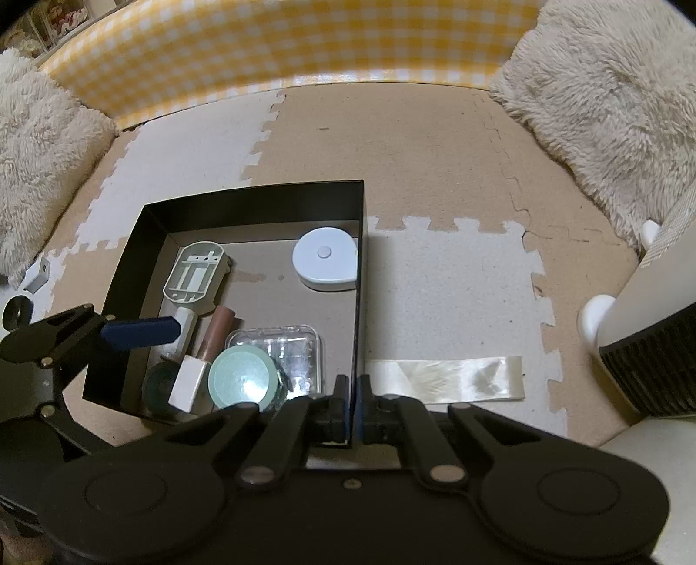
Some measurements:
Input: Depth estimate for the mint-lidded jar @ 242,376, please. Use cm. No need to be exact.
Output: 20 cm
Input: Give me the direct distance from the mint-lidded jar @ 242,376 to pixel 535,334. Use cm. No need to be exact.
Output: 22 cm
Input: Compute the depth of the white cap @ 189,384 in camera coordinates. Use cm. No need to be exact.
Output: 20 cm
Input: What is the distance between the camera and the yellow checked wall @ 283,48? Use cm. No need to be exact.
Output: 36 cm
